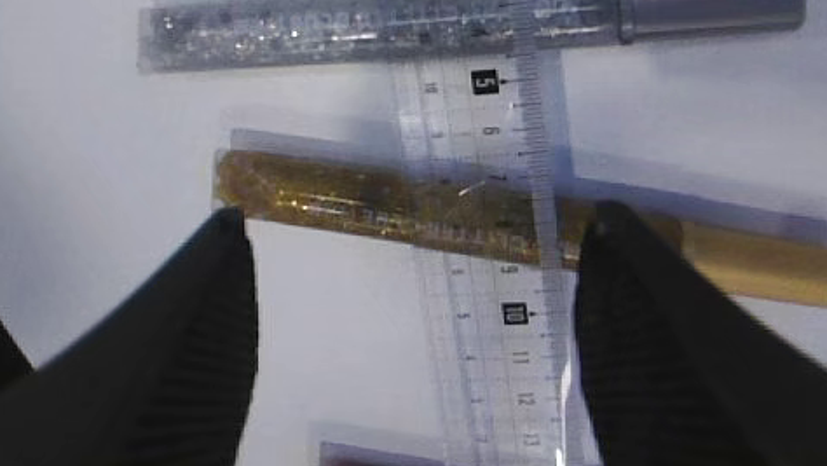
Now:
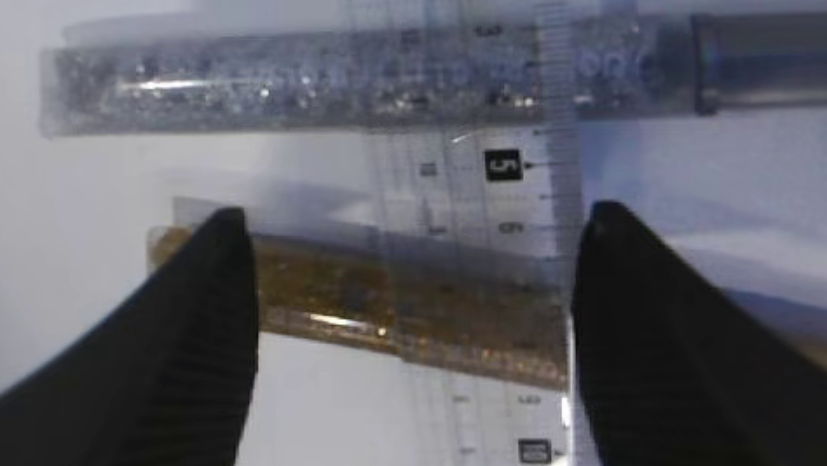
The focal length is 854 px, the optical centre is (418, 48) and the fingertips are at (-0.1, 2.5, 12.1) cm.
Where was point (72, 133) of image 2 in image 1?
[164, 70]
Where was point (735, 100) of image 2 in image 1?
[645, 31]
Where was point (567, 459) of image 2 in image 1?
[540, 319]
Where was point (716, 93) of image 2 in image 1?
[632, 27]
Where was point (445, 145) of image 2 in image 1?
[442, 69]
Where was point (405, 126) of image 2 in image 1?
[413, 55]
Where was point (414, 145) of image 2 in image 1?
[420, 70]
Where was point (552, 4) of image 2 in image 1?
out of view
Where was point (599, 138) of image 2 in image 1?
[552, 61]
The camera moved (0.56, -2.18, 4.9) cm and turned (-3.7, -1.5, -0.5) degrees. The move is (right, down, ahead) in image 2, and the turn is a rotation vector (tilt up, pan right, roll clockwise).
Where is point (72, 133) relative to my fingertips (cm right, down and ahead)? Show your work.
Match in image 1: (164, 70)
Lens distortion: small
With the camera's turn undone = (164, 70) rotated by (3.7, 1.5, 0.5) degrees = (188, 13)
Parallax in y = 13 - 133 = -120 px
Pixels from centre = 13 - 48 = -35 px
Depth = (focal length * move down - pixels from centre * move ahead) / parallax = (854 * (-2.18) - (-35) * 4.9) / (-120) = (-1861.72 - (-171.5)) / (-120) = -1690.22 / (-120) = 14.1 cm
Right of the camera = (x - centre x) * depth / focal length = (72 - 418) * 14.1 / 854 = -5.7 cm
Down from the camera = (y - centre y) * depth / focal length = (133 - 48) * 14.1 / 854 = 1.4 cm
Offset = (right, down, depth) - fingertips = (-5.7, 1.4, 14.1) - (-0.1, 2.5, 12.1) = (-5.6, -1.1, 2.0) cm
Between the fingers? no
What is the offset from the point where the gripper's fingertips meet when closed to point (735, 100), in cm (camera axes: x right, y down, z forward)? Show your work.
Match in image 1: (645, 31)
Lens distortion: small
With the camera's turn undone = (645, 31) rotated by (3.7, 1.5, 0.5) degrees = (670, -23)
Parallax in y = -23 - 100 = -123 px
Pixels from centre = -23 - 48 = -71 px
Depth = (focal length * move down - pixels from centre * move ahead) / parallax = (854 * (-2.18) - (-71) * 4.9) / (-123) = (-1861.72 - (-347.9)) / (-123) = -1513.82 / (-123) = 12.3 cm
Right of the camera = (x - centre x) * depth / focal length = (735 - 418) * 12.3 / 854 = 4.6 cm
Down from the camera = (y - centre y) * depth / focal length = (100 - 48) * 12.3 / 854 = 0.7 cm
Offset = (right, down, depth) - fingertips = (4.6, 0.7, 12.3) - (-0.1, 2.5, 12.1) = (4.7, -1.8, 0.2) cm
Between the fingers? maybe
